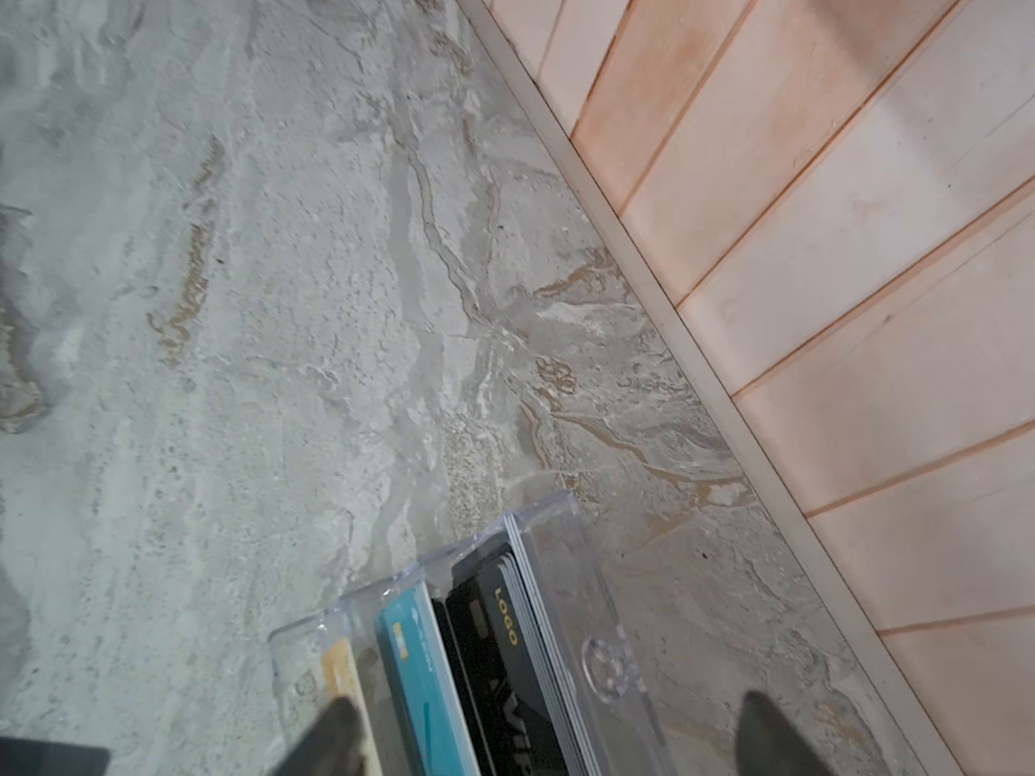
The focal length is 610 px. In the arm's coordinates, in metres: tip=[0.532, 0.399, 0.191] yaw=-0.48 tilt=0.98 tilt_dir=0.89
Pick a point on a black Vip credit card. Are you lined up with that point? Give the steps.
Black Vip credit card: pixel (495, 666)
Going straight down, the gripper lands at: (447, 729)
Gap right in the image ≈ 0.013 m
Gap up in the image ≈ 0.015 m
Image right, in the arm's axes = (cos(yaw), sin(yaw)) = (cos(-0.48), sin(-0.48)) = (0.887, -0.462)
Image up, in the arm's axes = (-sin(yaw), cos(yaw)) = (0.462, 0.887)
Move = gap right * image right + gap up * image up = 0.013 * (0.887, -0.462) + 0.015 * (0.462, 0.887) = (0.018, 0.007) m
Goal = tip + move = (0.532, 0.399) + (0.018, 0.007) = (0.550, 0.406) m
Length of the move = sqrt(0.018^2 + 0.007^2) = 0.019 m
Lined up (within 0.02 m)? 0.019 < 0.02, so yes
